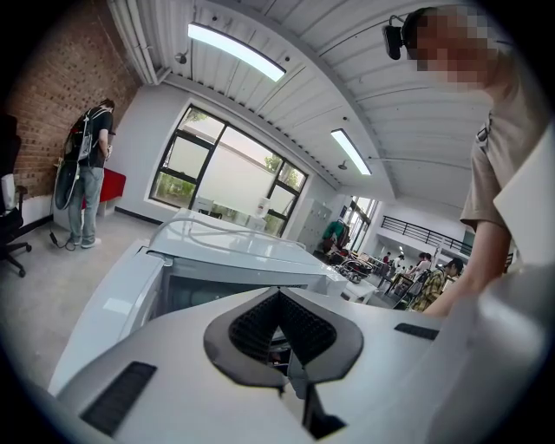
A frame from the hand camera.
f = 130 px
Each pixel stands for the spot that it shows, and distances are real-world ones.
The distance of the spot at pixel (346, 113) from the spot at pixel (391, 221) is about 5.89 metres.
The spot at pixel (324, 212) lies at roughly 3.63 metres from the camera.
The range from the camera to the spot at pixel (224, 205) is 3.02 metres.
